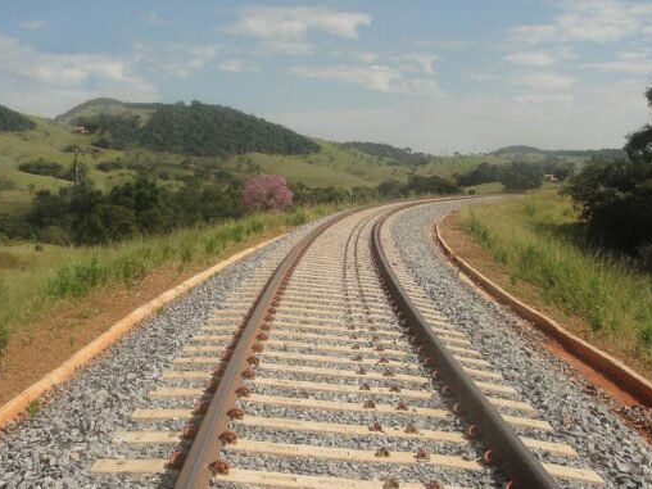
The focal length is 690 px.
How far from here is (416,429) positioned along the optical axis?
196 inches

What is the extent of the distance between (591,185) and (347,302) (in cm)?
1961

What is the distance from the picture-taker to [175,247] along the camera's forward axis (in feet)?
48.1

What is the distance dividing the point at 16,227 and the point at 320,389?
66632 millimetres

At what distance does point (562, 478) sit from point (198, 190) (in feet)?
212

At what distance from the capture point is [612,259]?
1877cm

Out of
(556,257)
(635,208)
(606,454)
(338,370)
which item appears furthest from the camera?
(635,208)

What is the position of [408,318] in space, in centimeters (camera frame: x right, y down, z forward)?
(104, 94, 872)

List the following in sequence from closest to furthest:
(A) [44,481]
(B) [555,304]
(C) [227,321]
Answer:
1. (A) [44,481]
2. (C) [227,321]
3. (B) [555,304]

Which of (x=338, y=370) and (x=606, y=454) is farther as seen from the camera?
(x=338, y=370)

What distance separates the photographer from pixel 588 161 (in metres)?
32.4

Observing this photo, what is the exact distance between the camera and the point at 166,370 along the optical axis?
6.23 m

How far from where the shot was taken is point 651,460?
16.1 ft

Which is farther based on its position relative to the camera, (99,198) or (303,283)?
(99,198)

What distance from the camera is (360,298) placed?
1053 cm

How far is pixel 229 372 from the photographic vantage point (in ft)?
18.8

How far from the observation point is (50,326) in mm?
8225

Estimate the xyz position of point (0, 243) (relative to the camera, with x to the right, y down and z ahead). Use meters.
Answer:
(-24.41, -0.09, 50.97)

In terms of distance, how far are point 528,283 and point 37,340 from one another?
367 inches

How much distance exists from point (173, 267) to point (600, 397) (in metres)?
8.64

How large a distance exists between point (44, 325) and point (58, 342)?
1.02 meters

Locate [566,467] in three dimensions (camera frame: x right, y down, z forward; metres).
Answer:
(1.57, 1.46, 4.59)
